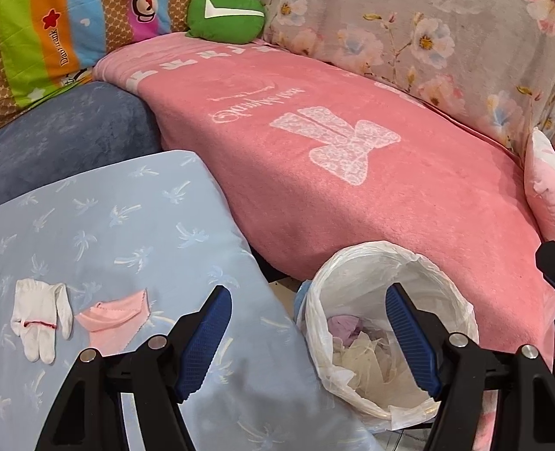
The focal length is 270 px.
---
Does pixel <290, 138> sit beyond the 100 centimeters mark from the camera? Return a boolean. false
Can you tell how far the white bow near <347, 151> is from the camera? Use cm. 47.2 centimeters from the camera.
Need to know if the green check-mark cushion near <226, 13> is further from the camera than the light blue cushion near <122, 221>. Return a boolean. true
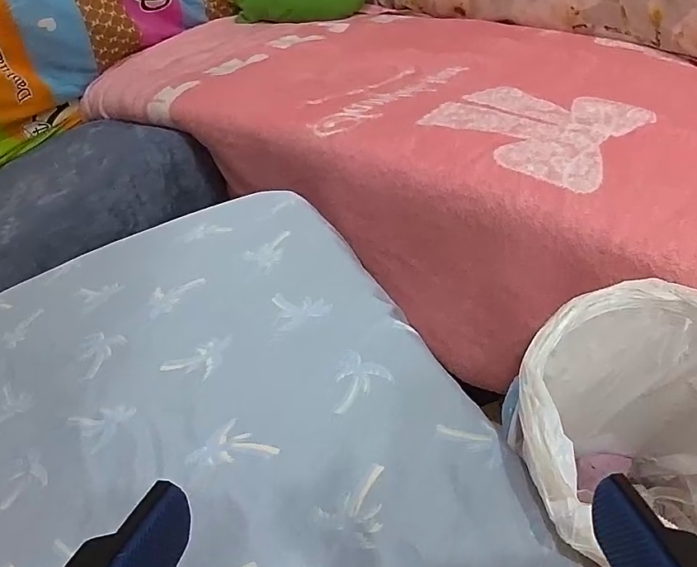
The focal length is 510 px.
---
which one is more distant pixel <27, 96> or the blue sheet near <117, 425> Pixel <27, 96> is more distant.
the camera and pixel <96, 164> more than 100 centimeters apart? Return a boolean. false
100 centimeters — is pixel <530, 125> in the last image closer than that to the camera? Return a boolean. true
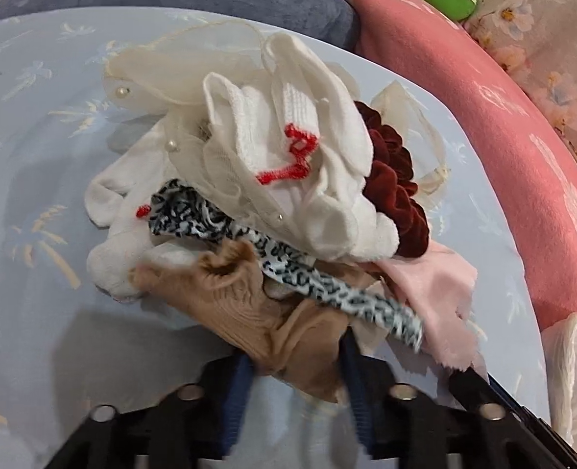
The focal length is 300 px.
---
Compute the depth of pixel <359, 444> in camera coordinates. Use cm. Roughly 11.5 centimeters from the viewpoint.
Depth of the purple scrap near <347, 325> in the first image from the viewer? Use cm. Depth: 47.2 centimeters.
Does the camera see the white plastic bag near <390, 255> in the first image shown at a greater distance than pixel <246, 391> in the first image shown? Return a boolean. true
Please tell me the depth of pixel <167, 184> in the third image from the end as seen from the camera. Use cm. 41.0 centimeters or so.
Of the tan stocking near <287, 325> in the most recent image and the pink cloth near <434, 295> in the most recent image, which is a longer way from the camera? The pink cloth.
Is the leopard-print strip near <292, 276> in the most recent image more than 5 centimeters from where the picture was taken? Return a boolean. true
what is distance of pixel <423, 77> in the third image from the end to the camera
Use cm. The depth is 71.5 centimeters.
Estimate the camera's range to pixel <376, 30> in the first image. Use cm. The depth is 69.6 centimeters.
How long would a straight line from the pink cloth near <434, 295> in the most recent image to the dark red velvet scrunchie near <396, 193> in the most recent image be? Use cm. My estimate is 5.2 centimeters.
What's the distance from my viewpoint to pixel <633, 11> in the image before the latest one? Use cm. 76.2 centimeters or so.
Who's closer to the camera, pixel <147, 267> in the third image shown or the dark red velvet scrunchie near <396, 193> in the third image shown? Pixel <147, 267> in the third image shown.
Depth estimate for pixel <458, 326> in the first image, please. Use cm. Its depth is about 30.3 centimeters.
